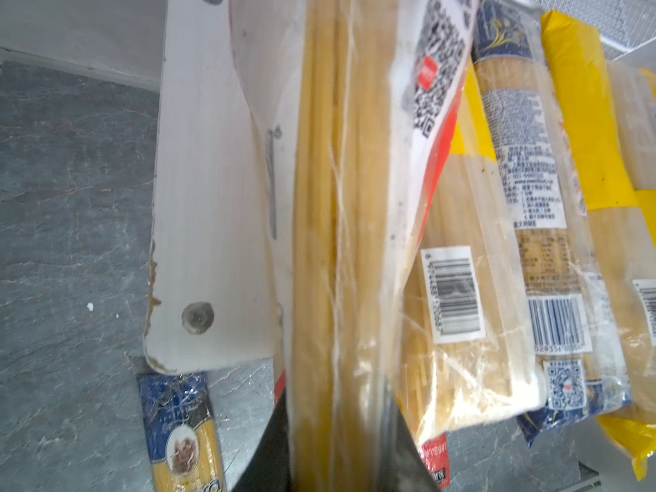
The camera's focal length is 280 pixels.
Relative to the camera, the point at 42,226 sits at a depth of 15 inches.
In camera coordinates, the point at 604,66 has a depth of 8 inches.
The range from the camera to the point at 79,367 is 15 inches.
Measured from the camera, the closer of the point at 213,222 and the point at 182,459 is the point at 213,222.
From the lens, the point at 585,396 is about 6 inches away.
Taking depth into account, the point at 604,66 and the point at 182,459 are 23 inches apart.
The camera's distance to the point at 187,199 comes out to 5 inches.
The estimated distance from the point at 213,222 to the point at 79,367 is 16 inches.
